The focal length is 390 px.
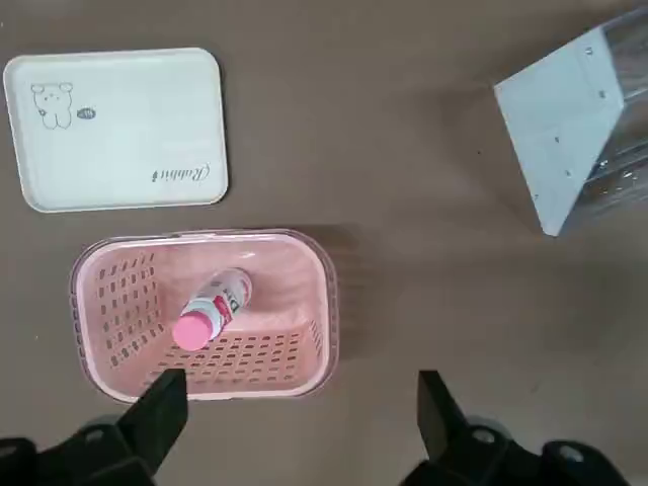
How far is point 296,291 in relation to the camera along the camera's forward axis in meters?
0.614

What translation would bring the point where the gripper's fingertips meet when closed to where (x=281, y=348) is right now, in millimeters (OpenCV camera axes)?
(-55, 93, 407)

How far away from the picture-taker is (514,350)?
0.634m

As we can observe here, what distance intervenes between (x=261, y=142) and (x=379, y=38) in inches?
8.84

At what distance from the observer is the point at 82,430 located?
0.320 ft

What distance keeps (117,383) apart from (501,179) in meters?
0.594

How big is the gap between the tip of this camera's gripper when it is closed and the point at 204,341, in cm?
29.3

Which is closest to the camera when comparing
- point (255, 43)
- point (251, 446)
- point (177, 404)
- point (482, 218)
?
point (177, 404)

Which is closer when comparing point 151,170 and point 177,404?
point 177,404

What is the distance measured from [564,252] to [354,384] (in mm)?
392

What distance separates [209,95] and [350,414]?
21.49 inches

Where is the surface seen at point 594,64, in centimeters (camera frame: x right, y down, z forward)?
(26.0, -17.8, 37.6)

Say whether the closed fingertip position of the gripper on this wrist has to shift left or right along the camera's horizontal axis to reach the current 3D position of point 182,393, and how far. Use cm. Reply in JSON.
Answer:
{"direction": "left", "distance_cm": 4.3}

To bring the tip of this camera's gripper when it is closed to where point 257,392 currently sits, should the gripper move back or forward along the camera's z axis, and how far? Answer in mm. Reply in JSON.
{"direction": "forward", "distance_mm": 306}

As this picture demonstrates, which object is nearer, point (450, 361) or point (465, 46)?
point (465, 46)

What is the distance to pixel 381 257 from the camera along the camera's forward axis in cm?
60.9

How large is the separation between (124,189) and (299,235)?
0.324 m

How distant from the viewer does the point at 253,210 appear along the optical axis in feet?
1.958

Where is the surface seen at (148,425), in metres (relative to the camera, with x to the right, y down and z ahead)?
(-0.051, 0.051, 0.112)

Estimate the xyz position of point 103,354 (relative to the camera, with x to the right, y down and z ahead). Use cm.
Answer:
(-26.6, 12.7, 46.7)

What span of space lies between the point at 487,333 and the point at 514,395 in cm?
12.0

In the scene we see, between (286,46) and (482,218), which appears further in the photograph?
(482,218)

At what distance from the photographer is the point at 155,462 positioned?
115 mm

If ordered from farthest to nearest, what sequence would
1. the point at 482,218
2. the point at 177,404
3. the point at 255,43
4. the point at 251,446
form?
the point at 251,446, the point at 482,218, the point at 255,43, the point at 177,404

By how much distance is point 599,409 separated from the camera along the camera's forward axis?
0.650 meters

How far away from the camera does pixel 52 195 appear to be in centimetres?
58.8

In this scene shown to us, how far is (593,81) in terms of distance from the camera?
0.385 meters
